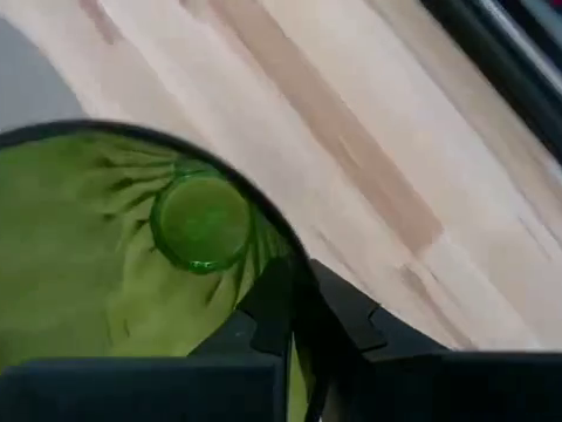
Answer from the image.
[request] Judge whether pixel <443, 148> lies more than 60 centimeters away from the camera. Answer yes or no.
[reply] No
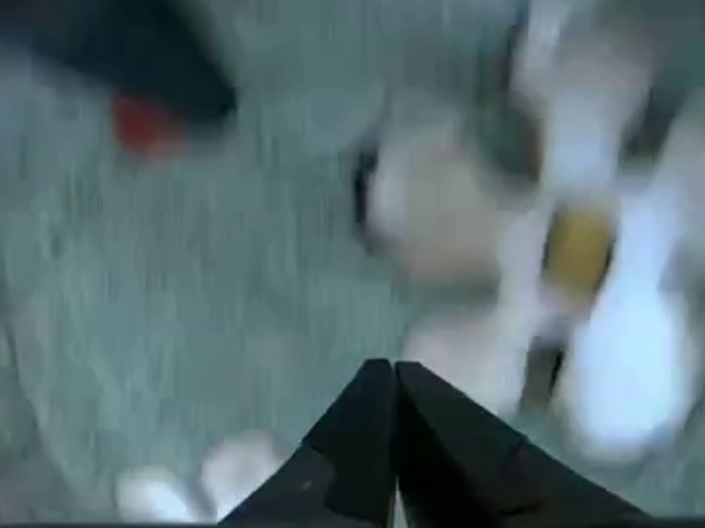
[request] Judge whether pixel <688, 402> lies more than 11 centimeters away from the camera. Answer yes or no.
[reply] Yes
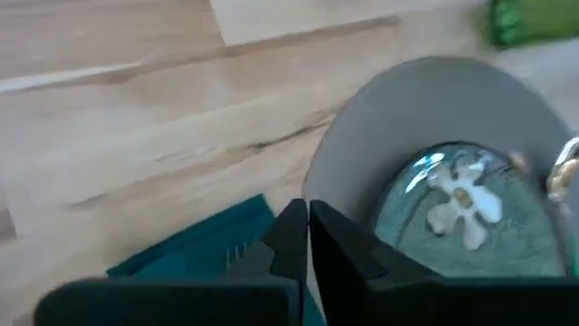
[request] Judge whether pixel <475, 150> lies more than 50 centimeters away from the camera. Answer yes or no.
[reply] No
